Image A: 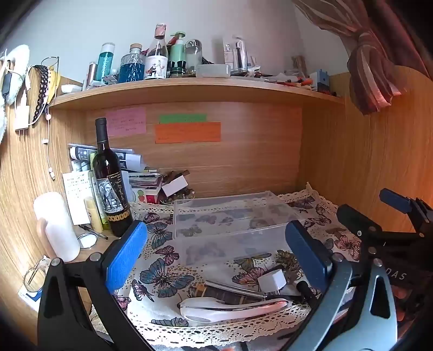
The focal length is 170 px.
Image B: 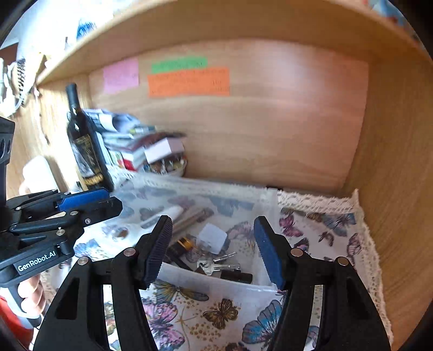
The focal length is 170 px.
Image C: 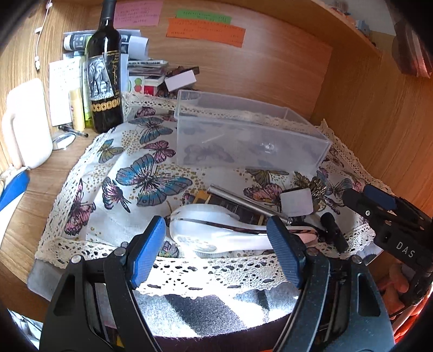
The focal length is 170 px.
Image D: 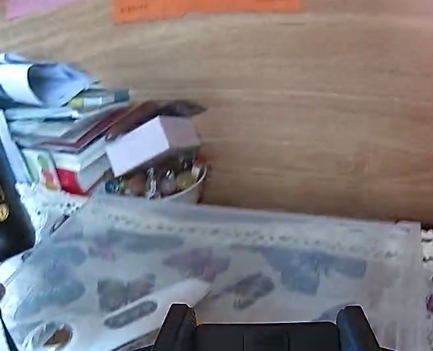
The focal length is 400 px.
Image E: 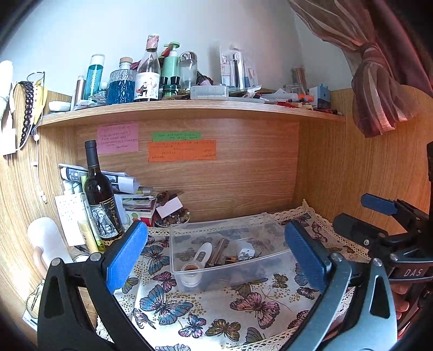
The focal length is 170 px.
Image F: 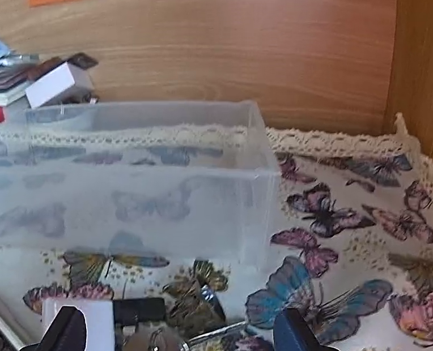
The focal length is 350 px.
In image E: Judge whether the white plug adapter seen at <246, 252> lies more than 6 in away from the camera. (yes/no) yes
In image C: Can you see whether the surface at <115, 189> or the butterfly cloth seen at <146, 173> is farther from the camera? It would be the butterfly cloth seen at <146, 173>.
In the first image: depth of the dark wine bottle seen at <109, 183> Its depth is about 12.2 in.
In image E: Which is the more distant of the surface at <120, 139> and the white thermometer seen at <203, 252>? Probably the surface at <120, 139>.
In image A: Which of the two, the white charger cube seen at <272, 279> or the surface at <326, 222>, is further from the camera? The surface at <326, 222> is more distant.
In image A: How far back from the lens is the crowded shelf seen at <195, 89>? The depth is 12.1 in.
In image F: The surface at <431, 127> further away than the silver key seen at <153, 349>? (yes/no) yes
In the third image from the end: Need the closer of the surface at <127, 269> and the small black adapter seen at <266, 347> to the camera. I'd say the small black adapter seen at <266, 347>.
